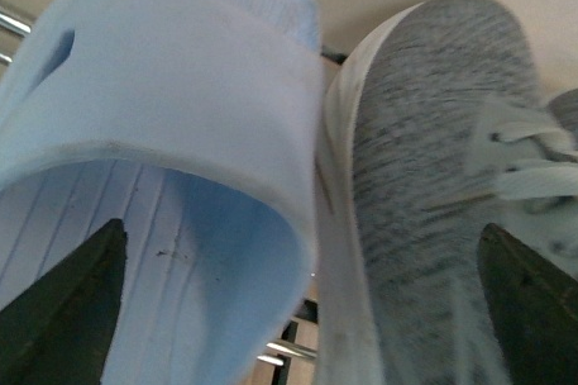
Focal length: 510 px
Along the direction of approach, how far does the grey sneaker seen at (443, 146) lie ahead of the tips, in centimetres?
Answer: 6.0
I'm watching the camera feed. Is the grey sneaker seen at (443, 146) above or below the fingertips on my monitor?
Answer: above
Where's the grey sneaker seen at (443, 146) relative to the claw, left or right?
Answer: right
